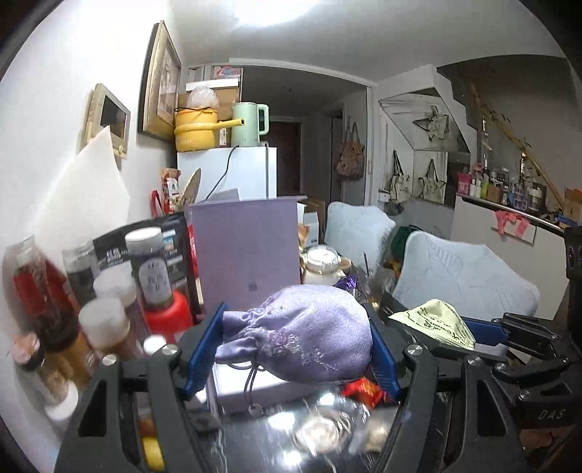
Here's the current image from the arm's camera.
Relative to the camera, pixel x=279, y=89 sits at a depth of 211.3 centimetres.
The range from the camera to pixel x=226, y=210 is 42.4 centimetres.
Along the camera's viewing axis, pixel x=275, y=400 is 29.8 centimetres out.
Pixel x=342, y=376 lies at roughly 7.5 centimetres from the camera.
Looking through the camera, pixel x=148, y=276 is about 26.5 centimetres away.
